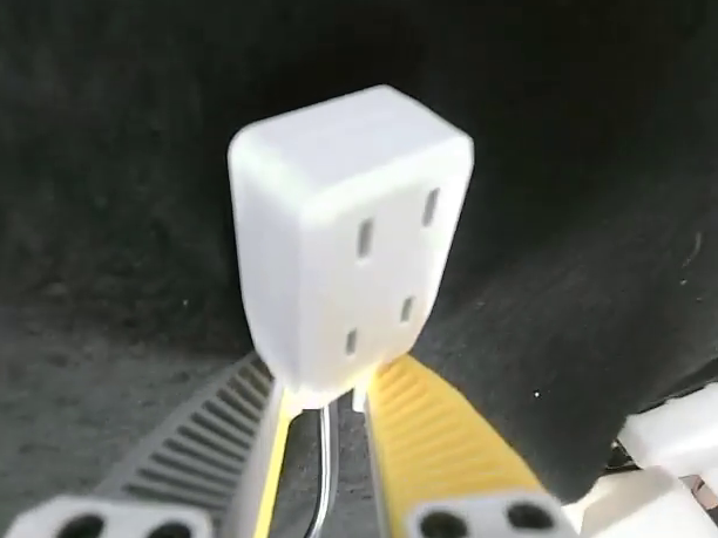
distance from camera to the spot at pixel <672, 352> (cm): 17.8
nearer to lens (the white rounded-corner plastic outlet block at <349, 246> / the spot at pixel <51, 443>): white rounded-corner plastic outlet block at <349, 246>
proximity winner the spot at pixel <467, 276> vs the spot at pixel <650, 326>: spot at pixel <467, 276>
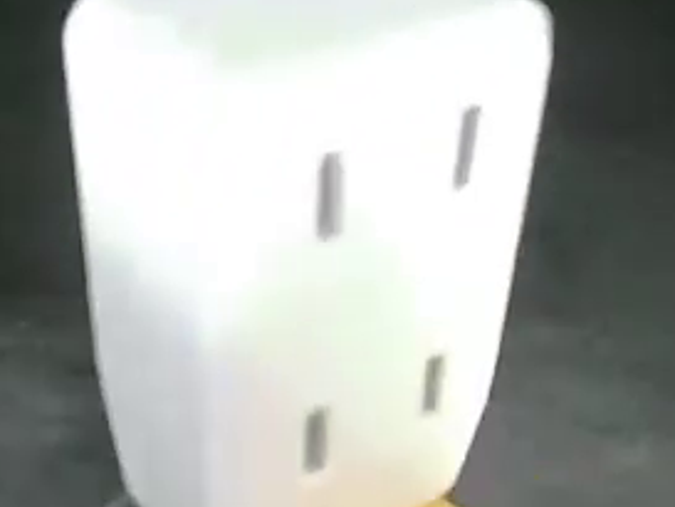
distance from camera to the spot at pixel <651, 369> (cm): 16.6
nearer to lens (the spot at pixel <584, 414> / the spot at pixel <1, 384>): spot at pixel <1, 384>
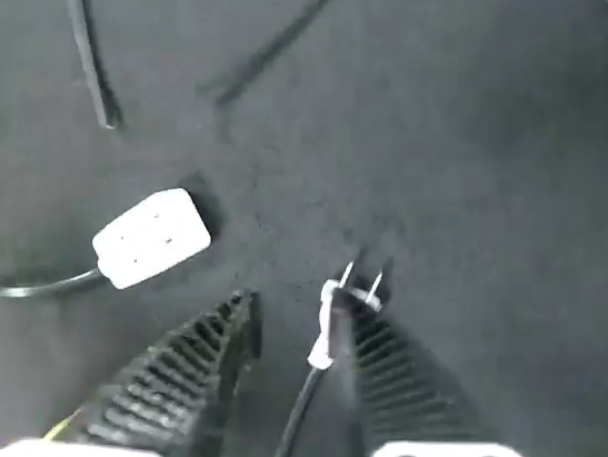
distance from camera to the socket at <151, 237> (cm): 23.1
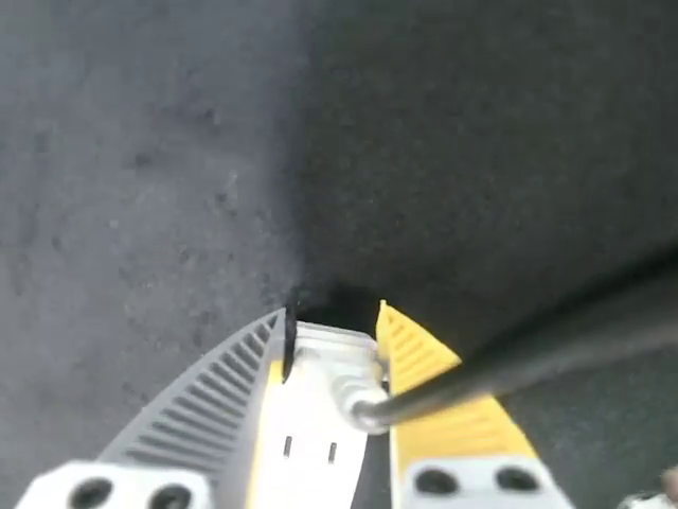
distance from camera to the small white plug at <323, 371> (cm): 11.4
